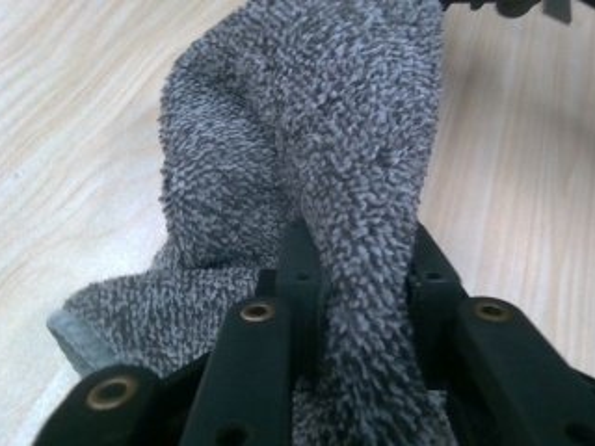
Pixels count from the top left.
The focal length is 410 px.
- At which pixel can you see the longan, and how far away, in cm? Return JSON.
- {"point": null, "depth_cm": null}
- Find the cloth. Give the pixel, then the depth in cm. Return JSON.
- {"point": [309, 121], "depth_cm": 8.6}
